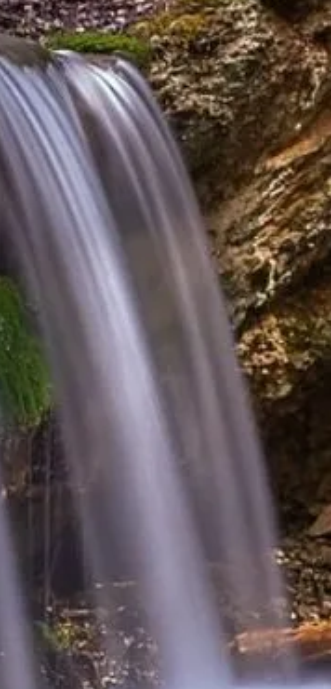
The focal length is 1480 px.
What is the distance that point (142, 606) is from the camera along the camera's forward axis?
6201mm

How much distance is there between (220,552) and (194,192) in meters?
1.65

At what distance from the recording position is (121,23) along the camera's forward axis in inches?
274

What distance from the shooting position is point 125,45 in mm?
6579

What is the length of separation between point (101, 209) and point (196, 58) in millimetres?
830

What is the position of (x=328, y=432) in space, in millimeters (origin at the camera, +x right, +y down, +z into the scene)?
(832, 451, 7574)

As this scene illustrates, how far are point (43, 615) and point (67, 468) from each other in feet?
1.99

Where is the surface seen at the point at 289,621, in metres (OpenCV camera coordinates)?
(0.56, 1.26, 6.78)

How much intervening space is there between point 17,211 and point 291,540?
2.35 m

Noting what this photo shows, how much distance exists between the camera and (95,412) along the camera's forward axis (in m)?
6.22

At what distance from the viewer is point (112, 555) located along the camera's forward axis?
6292mm

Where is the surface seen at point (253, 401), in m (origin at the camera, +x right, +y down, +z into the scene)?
(0.42, 0.27, 7.10)

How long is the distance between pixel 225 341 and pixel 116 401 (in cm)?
74

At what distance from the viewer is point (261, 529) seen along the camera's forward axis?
6881 millimetres

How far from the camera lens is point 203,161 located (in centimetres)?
666

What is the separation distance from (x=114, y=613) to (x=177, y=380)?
110 cm

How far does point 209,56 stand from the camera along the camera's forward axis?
6540 millimetres

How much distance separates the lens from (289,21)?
21.8 ft
